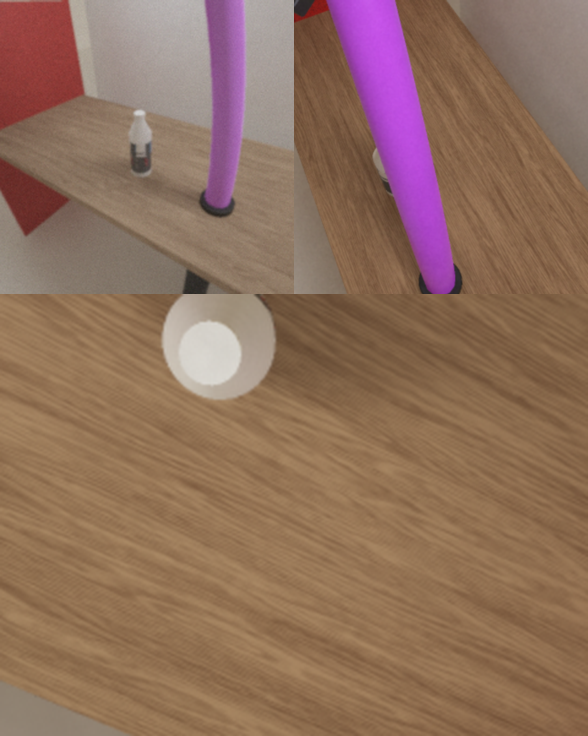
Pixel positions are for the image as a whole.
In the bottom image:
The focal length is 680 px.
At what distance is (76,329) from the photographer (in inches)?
20.67

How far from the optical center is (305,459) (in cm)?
56.4

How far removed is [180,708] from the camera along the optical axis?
2.091 ft

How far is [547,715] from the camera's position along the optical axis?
0.652 meters

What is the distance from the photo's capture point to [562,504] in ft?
1.915

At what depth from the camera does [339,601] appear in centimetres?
60.6

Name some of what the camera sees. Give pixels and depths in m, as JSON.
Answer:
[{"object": "bottle", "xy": [216, 342], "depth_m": 0.334}]

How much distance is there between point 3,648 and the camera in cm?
61.1
